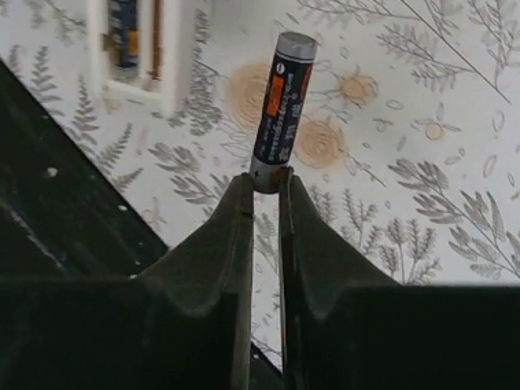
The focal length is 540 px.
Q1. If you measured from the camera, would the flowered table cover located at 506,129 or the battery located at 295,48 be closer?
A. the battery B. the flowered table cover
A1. A.

